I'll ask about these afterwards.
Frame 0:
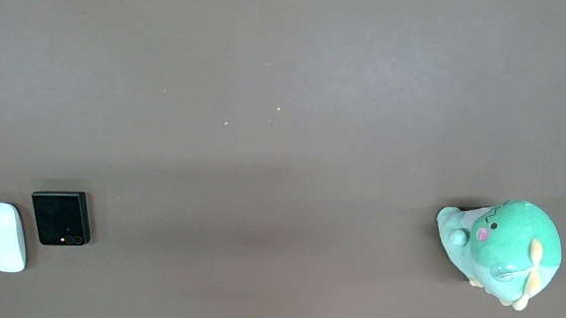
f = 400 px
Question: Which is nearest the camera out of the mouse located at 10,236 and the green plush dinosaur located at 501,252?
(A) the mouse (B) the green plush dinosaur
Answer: B

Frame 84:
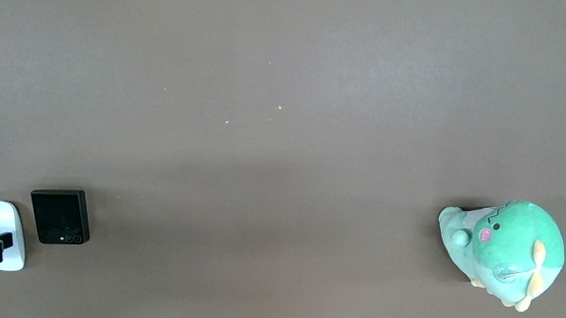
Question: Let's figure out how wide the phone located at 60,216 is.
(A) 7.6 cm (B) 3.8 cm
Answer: A

